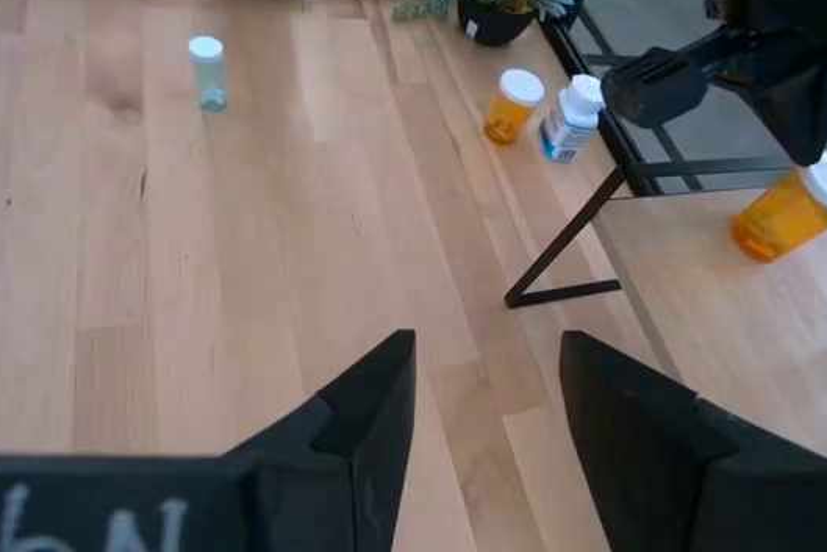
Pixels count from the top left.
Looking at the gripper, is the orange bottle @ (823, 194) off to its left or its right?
Right.
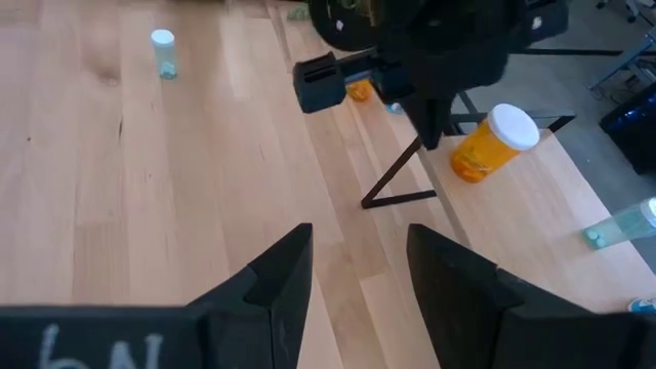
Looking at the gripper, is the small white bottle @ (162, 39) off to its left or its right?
Left.
